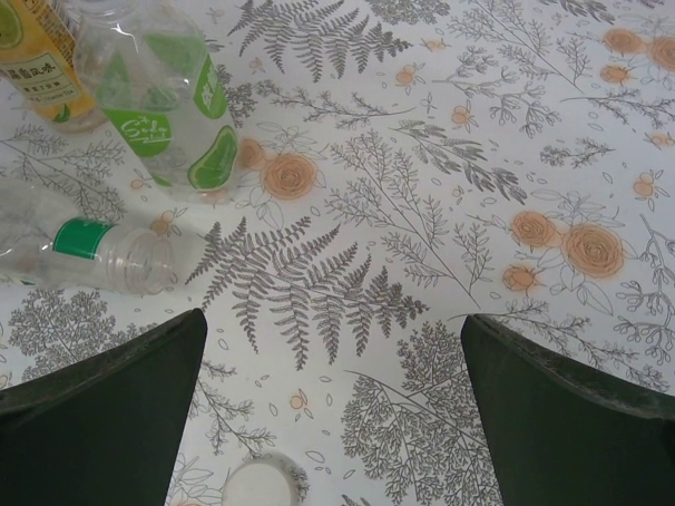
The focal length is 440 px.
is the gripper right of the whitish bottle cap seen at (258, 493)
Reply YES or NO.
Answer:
YES
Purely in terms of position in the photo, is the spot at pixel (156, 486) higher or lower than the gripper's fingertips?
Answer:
The spot at pixel (156, 486) is lower in the photo.
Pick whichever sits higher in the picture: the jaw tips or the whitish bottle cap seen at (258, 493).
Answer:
The jaw tips are higher in the picture.
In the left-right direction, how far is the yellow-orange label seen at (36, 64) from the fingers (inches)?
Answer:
Probably 7.7 in left.
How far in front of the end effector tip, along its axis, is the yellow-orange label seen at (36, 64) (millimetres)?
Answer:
Roughly 200 mm.
